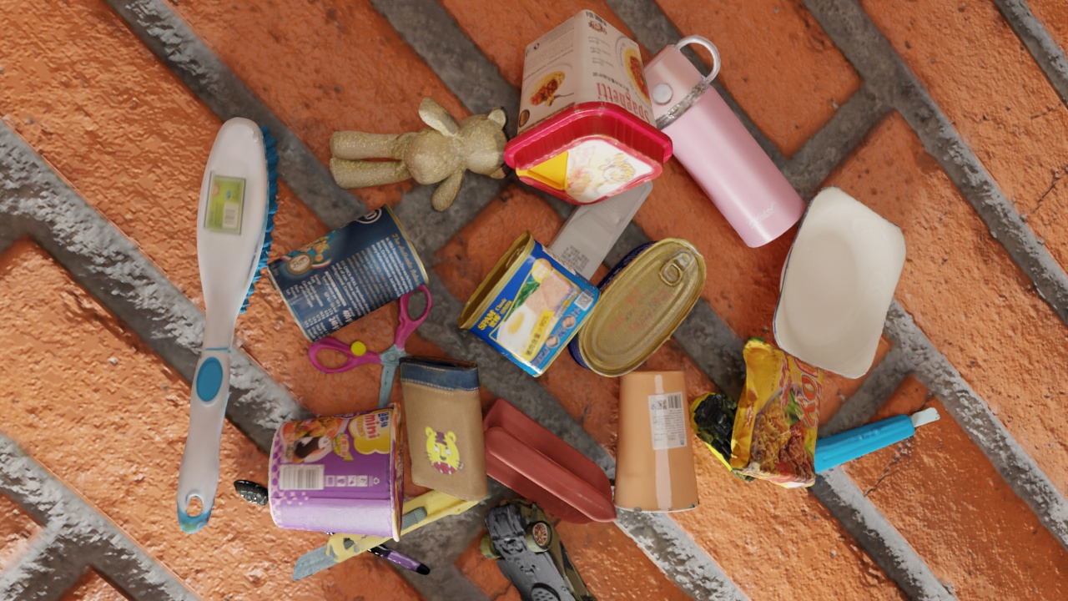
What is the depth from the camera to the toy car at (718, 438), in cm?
74.0
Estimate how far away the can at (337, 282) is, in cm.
63.2
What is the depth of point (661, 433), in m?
0.662
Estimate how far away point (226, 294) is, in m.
0.564
